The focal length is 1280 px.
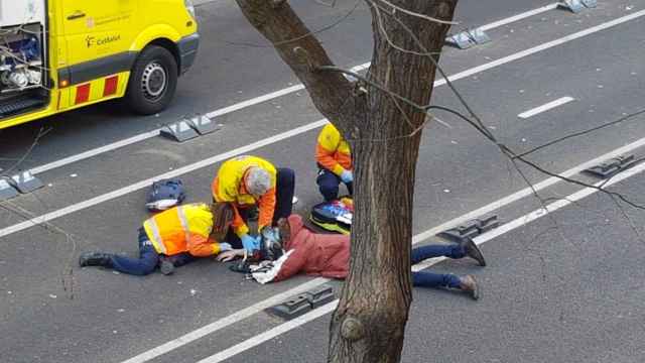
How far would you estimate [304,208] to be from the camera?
11172 mm

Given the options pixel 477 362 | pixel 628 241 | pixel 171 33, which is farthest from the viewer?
pixel 171 33

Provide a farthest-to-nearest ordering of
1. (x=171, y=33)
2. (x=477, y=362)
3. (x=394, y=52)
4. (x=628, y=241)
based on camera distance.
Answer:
(x=171, y=33) → (x=628, y=241) → (x=477, y=362) → (x=394, y=52)

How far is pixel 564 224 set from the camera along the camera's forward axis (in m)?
10.9

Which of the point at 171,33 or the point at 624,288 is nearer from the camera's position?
the point at 624,288

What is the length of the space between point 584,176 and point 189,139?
3862mm

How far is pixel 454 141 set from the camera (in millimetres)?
12617

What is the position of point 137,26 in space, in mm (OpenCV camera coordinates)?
(-1852, -1549, 12852)

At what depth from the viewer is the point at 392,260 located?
22.3ft

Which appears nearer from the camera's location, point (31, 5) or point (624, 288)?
point (624, 288)

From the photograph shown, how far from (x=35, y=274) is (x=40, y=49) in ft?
9.35

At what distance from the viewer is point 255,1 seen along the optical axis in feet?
21.2

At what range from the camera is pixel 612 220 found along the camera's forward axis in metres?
10.9

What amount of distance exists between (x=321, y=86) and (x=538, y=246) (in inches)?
170

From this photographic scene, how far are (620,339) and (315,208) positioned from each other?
293 cm

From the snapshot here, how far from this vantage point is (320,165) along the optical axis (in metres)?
10.9

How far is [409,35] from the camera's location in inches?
250

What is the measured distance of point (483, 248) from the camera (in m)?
10.5

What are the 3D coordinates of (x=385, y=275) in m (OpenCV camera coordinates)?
(0.33, 0.50, 6.80)

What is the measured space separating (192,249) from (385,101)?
3.76m

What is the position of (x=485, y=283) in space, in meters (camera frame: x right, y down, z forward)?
(1.25, 0.79, 9.88)

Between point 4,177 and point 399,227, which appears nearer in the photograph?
point 399,227

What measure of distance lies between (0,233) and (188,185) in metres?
1.80
